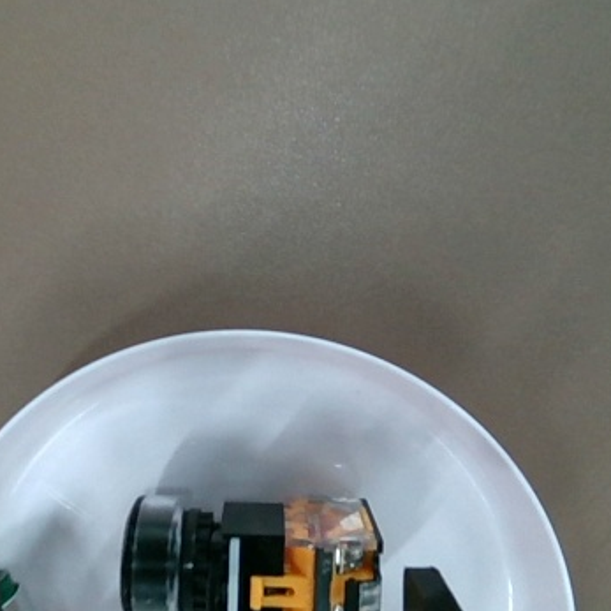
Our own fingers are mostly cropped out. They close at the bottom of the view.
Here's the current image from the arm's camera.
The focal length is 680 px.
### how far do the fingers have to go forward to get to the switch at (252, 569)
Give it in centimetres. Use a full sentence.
The remaining forward travel before the fingers are even with the switch at (252, 569) is 1.1 cm.

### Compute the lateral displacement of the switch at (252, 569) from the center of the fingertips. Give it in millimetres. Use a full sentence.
Compared with the fingertips, the switch at (252, 569) sits off to the side by 12 mm right.

